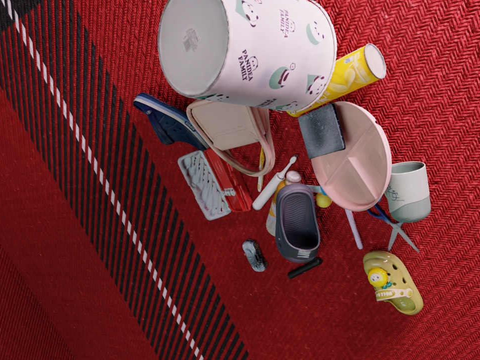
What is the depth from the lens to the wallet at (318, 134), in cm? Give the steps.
Edge pixels: (314, 109), (327, 154)
Actual span parallel to the image plane ≈ 9.7 cm
Span in the image = √((327 - 314)² + (154 - 109)²) = 47 px
Focal length ≈ 460 px
Depth = focal length × actual span / span in the image = 460 × 9.7 / 47 = 94.9 cm
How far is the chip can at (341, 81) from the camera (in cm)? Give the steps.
Edge pixels: (287, 112), (386, 67)
Actual span parallel to the image plane ≈ 21.4 cm
Span in the image = √((386 - 287)² + (112 - 67)²) = 109 px
Depth = focal length × actual span / span in the image = 460 × 21.4 / 109 = 90.3 cm
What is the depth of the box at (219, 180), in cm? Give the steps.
Edge pixels: (197, 150), (229, 213)
Actual span parallel to the image plane ≈ 19.1 cm
Span in the image = √((229 - 197)² + (213 - 150)²) = 71 px
Depth = focal length × actual span / span in the image = 460 × 19.1 / 71 = 123.7 cm
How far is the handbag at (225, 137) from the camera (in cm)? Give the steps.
Edge pixels: (186, 115), (269, 115)
Actual span parallel to the image plane ≈ 19.5 cm
Span in the image = 269 - 186 = 83 px
Depth = focal length × actual span / span in the image = 460 × 19.5 / 83 = 108.1 cm
